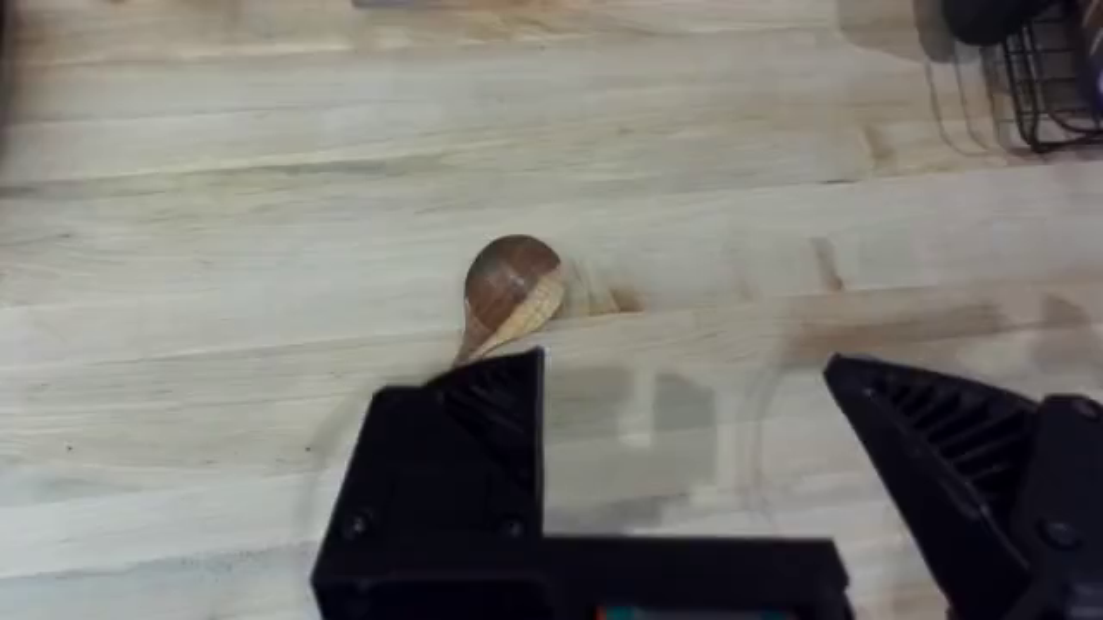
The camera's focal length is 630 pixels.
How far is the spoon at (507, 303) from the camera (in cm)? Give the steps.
Real size ~ 6.6 cm
Edge pixels: (466, 297), (555, 310)
Size in the image = sqrt((555 - 466)**2 + (310 - 297)**2) = 90 px
Depth = focal length * real size / size in the image = 630 * 6.6 / 90 = 46.2 cm
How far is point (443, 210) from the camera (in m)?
0.481
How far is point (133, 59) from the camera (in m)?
0.483
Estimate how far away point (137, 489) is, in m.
0.434
